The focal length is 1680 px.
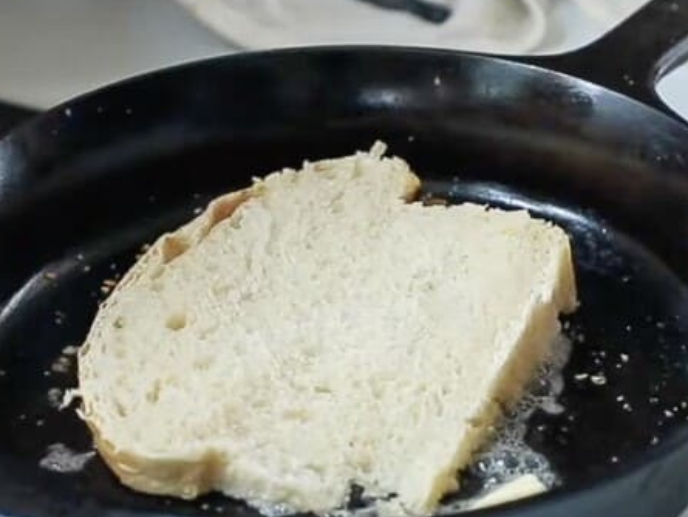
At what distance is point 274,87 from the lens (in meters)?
0.56

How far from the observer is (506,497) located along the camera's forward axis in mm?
391

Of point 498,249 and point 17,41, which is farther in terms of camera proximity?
point 17,41

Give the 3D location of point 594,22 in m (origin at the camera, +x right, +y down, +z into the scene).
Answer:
(0.10, -0.09, 0.65)

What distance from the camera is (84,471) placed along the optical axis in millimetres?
445

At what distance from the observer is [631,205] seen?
0.53m

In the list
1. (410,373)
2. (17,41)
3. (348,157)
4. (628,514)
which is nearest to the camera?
(628,514)

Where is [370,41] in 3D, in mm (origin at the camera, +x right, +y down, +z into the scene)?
(10, -84, 655)

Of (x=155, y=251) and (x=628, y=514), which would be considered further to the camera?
(x=155, y=251)

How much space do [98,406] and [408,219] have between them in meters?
0.12

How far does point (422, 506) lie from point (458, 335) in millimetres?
72

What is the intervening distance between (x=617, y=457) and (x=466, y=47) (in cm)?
25

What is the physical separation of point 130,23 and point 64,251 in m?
0.18

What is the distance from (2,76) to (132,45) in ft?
0.17

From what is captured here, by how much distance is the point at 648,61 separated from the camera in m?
0.53

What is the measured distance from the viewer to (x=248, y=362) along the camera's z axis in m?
0.46

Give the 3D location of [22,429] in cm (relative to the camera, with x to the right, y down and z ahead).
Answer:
(-9, 5, 46)

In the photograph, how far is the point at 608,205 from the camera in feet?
1.76

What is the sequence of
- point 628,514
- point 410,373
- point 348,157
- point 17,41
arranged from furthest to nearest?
point 17,41, point 348,157, point 410,373, point 628,514

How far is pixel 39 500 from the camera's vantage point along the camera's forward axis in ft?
1.17

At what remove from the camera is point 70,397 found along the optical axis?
473 millimetres

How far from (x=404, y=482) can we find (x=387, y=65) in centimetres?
18
